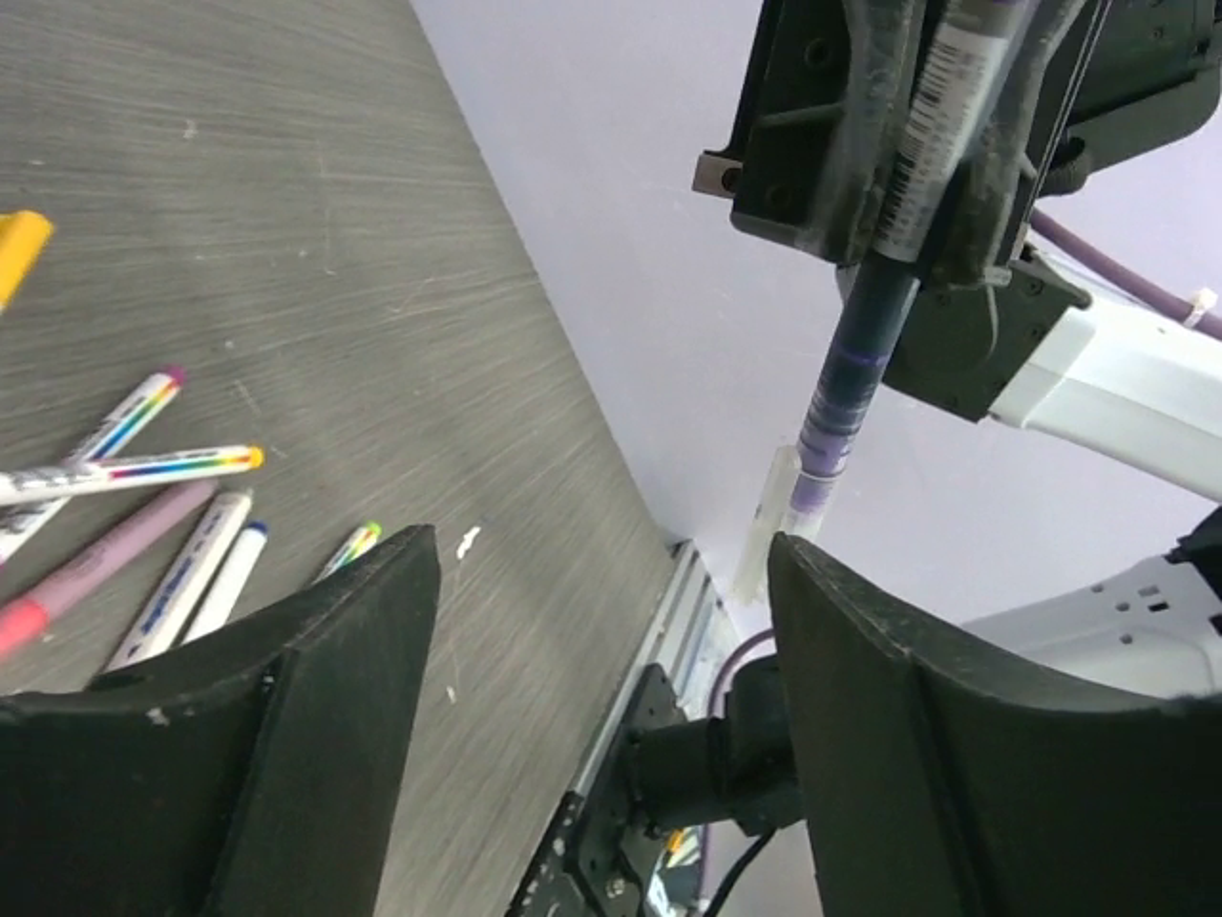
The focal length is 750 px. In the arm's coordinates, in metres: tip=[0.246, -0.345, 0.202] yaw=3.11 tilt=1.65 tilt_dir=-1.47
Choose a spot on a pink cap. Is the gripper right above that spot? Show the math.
Pink cap: at (23, 619)
Going straight down, the gripper lands at: (58, 768)
Offset right in the picture ≈ -0.034 m
Offset up in the picture ≈ 0.026 m
Picture right, in the arm's axes = (cos(yaw), sin(yaw)) = (cos(3.11), sin(3.11)) = (-1.000, 0.032)
Picture up, in the arm's axes = (-sin(yaw), cos(yaw)) = (-0.032, -1.000)
Move = offset right · picture right + offset up · picture up = -0.034 · (-1.000, 0.032) + 0.026 · (-0.032, -1.000) = (0.033, -0.027) m
Target = tip + move = (0.246, -0.345) + (0.033, -0.027) = (0.279, -0.372) m
Length of the move = √(0.033² + (-0.027)²) = 0.043 m
Lined up (within 0.02 m)? 0.043 ≥ 0.02, so no
